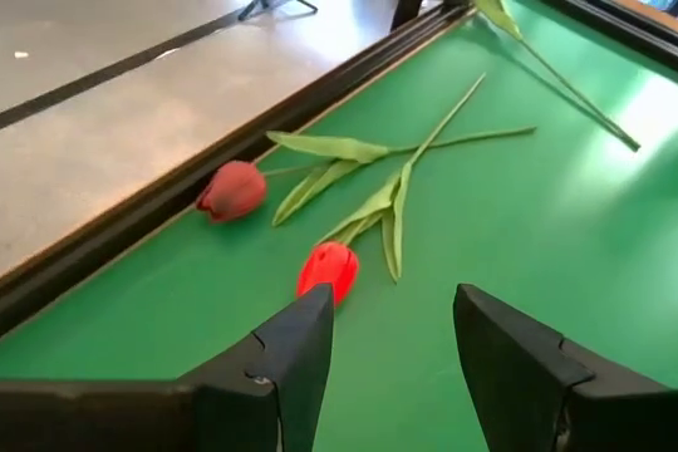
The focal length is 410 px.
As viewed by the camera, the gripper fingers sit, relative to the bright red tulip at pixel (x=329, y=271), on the right.
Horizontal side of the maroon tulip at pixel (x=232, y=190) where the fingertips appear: right
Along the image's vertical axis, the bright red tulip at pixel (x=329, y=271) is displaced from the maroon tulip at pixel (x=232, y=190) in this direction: down.
